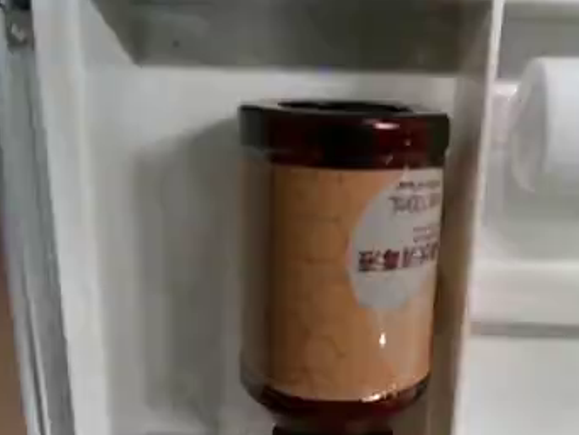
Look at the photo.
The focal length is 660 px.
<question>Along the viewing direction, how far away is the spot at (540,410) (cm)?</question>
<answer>17.9</answer>
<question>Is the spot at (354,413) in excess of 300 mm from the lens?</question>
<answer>Nope</answer>
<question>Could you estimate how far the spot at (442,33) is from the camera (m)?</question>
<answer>0.149</answer>
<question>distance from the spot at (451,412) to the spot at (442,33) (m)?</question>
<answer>0.087</answer>
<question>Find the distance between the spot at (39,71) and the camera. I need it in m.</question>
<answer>0.129</answer>
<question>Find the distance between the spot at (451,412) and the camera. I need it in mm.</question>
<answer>147</answer>
